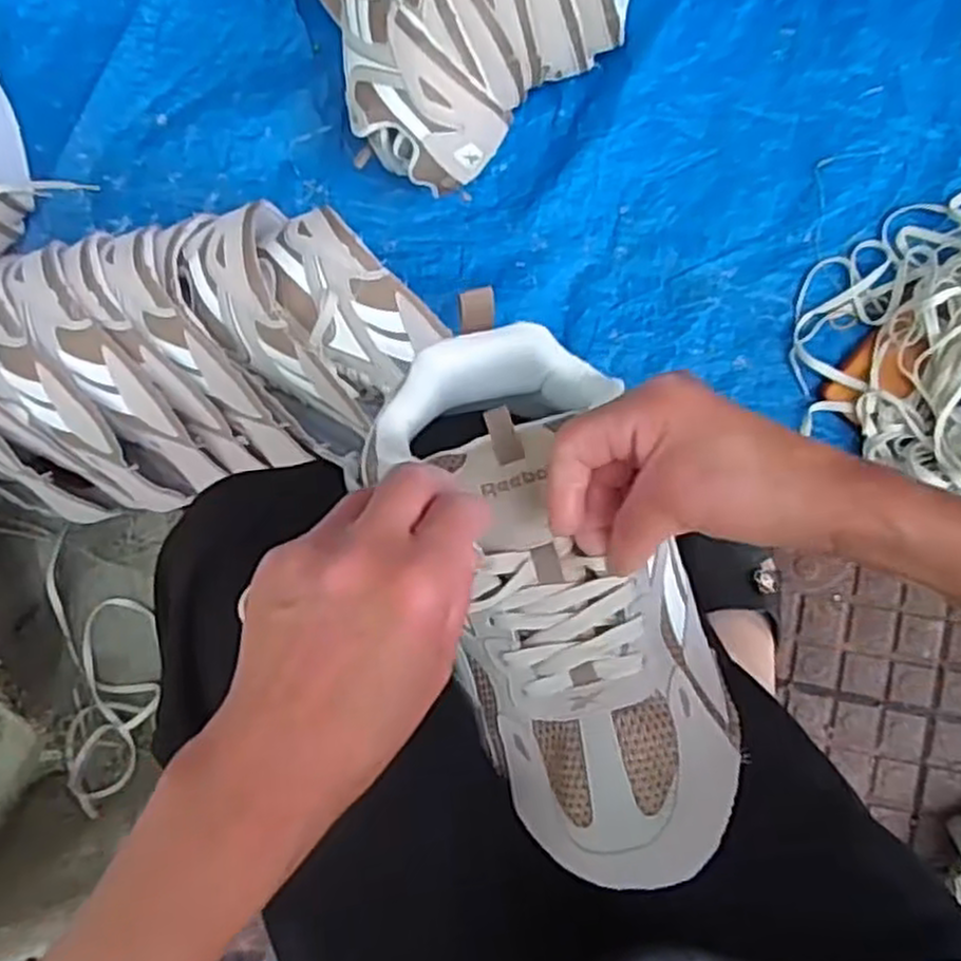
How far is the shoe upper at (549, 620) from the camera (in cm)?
34.9
